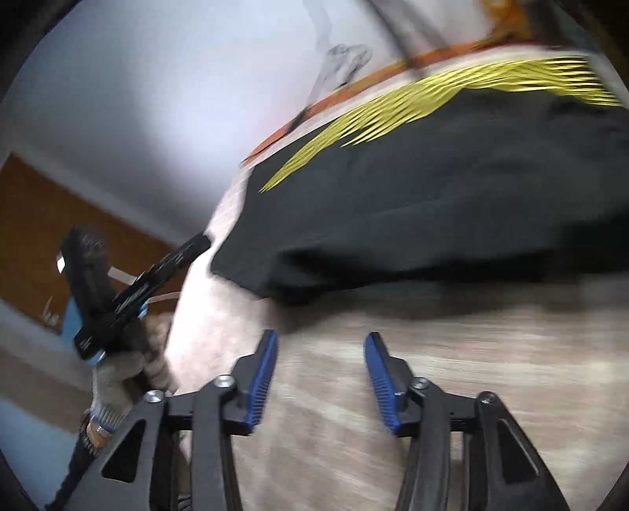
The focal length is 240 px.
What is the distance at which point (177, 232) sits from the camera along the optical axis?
1.503 meters

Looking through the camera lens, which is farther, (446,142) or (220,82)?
(220,82)

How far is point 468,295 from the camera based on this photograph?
0.334 ft

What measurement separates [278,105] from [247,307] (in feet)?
1.403

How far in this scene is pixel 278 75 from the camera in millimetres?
343

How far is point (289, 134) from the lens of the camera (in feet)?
1.350

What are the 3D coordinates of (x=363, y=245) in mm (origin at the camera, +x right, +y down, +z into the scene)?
(27, -14, 141)

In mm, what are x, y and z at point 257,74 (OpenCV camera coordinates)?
(-116, -378, 344)

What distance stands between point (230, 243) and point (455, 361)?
308 mm

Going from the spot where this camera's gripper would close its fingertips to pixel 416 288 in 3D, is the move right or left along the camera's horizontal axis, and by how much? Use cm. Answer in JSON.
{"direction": "right", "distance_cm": 5.3}

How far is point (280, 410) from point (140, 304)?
0.410 ft

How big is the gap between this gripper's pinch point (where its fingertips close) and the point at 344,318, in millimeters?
25

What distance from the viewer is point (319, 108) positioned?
364mm

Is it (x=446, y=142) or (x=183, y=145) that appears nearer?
(x=446, y=142)

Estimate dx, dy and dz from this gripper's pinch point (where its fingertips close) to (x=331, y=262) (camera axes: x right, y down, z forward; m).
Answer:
(0.008, -0.041, 0.019)

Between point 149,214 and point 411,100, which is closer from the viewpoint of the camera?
point 411,100

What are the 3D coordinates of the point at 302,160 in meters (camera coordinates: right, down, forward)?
(-0.019, -0.136, 0.280)

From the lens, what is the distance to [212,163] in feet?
2.207

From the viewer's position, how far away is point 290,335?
0.173 meters

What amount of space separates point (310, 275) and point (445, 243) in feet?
0.286

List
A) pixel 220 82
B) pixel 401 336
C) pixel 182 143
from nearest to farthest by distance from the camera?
pixel 401 336
pixel 220 82
pixel 182 143

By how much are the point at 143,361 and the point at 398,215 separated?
0.236 m

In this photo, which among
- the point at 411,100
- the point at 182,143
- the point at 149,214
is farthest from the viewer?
the point at 149,214

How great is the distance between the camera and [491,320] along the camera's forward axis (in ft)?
0.291

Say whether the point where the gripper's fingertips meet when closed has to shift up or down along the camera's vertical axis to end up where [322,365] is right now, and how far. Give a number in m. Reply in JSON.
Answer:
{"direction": "down", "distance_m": 0.024}

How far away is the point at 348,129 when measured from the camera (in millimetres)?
231

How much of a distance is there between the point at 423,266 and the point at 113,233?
172.3cm
